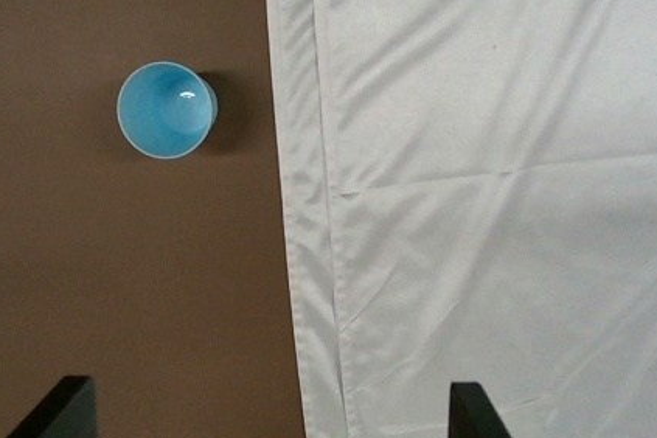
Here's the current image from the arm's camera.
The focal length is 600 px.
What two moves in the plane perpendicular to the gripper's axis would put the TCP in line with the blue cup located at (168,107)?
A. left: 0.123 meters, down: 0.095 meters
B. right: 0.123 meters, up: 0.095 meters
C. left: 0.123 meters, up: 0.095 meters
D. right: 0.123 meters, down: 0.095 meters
C. left: 0.123 meters, up: 0.095 meters

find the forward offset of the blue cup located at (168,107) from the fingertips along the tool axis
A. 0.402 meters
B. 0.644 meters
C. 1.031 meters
A. 0.402 meters

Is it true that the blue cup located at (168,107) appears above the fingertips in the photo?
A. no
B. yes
B. yes

